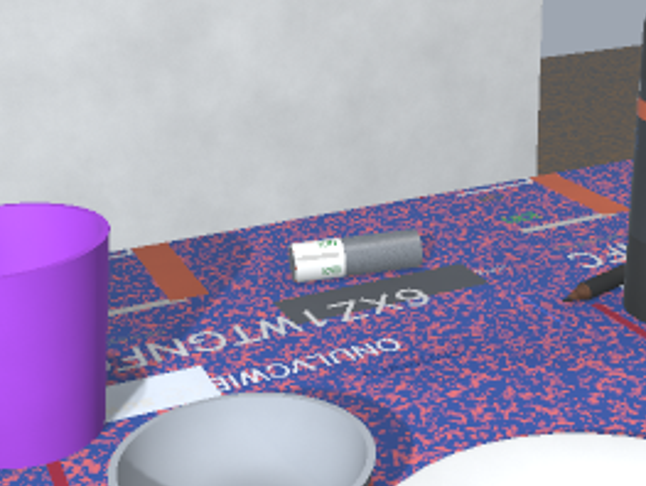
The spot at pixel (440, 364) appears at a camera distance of 0.48 m.
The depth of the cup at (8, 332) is 0.39 m.
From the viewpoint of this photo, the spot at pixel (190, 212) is 0.85 m away.
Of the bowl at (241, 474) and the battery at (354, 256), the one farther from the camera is the battery.
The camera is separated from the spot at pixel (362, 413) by 0.45 m.
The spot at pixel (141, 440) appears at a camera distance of 0.39 m.
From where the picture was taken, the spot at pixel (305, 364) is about 0.49 m away.
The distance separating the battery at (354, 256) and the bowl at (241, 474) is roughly 0.20 m.
